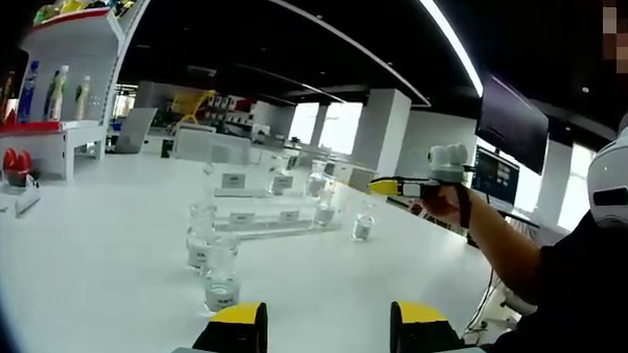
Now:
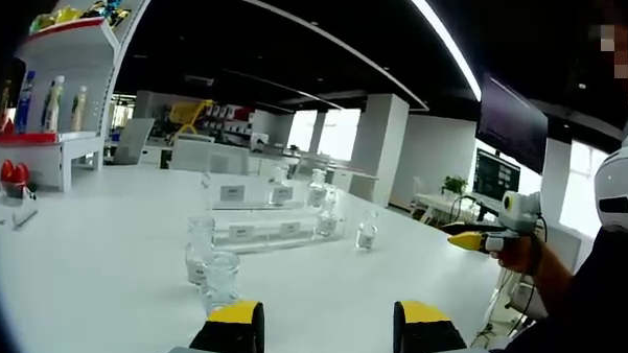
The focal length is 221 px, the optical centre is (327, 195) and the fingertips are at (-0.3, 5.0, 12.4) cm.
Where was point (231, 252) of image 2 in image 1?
[232, 236]
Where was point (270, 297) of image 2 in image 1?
[268, 282]
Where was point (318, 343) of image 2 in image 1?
[315, 329]
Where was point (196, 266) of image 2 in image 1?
[198, 250]
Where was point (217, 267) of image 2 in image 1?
[218, 247]
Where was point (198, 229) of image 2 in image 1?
[199, 213]
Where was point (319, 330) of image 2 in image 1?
[316, 316]
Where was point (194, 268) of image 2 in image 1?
[195, 252]
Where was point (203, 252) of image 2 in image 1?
[204, 235]
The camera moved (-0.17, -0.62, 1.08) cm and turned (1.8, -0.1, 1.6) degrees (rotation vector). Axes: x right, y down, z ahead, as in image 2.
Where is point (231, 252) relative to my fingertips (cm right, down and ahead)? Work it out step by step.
Match in image 1: (232, 236)
Lens distortion: small
Without the rotation = (232, 236) rotated by (-1.8, 0.1, -1.6) degrees = (233, 246)
Parallax in y = 246 - 252 = -6 px, too small to triangulate
Estimated depth ~ 19.7 cm
Right of the camera ~ -9.4 cm
Down from the camera ~ 5.6 cm
Offset = (right, down, depth) - fingertips = (-9.4, 5.6, 19.7) - (-0.3, 5.0, 12.4) = (-9.1, 0.6, 7.3) cm
Between the fingers? no
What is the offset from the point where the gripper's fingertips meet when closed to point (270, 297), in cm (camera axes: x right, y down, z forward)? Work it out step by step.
Match in image 1: (268, 282)
Lens distortion: small
Without the rotation = (268, 282) rotated by (-1.8, 0.1, -1.6) degrees = (270, 292)
Parallax in y = 292 - 297 = -5 px, too small to triangulate
Estimated depth ~ 27.4 cm
Right of the camera ~ -7.9 cm
Down from the camera ~ 13.9 cm
Offset = (right, down, depth) - fingertips = (-7.9, 13.9, 27.4) - (-0.3, 5.0, 12.4) = (-7.6, 8.9, 15.0) cm
Between the fingers? no
